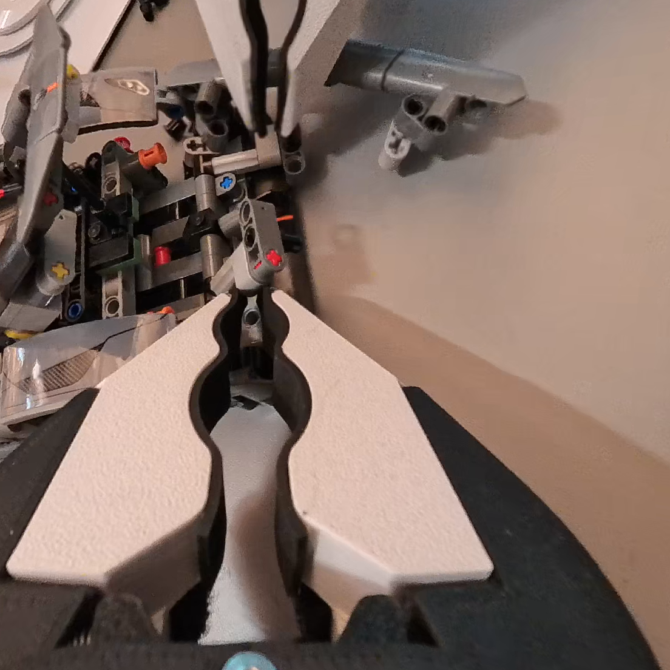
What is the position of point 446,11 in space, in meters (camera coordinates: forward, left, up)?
(0.183, -0.036, 0.113)

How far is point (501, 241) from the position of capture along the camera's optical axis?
153 mm

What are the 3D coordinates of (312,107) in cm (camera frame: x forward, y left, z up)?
(18.7, 1.1, 8.6)

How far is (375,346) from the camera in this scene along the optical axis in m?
0.15

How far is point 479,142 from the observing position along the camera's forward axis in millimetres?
164

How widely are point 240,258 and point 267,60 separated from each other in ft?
0.20

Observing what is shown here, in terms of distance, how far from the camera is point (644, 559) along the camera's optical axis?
0.401 ft

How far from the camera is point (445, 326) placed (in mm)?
150

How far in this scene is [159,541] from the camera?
63 mm

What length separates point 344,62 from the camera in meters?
0.15

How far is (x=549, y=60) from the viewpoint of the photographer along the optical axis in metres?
0.17

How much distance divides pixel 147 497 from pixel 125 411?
21 millimetres

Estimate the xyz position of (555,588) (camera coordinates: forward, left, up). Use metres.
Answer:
(0.067, -0.027, -0.032)

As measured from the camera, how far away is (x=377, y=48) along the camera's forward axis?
150 millimetres
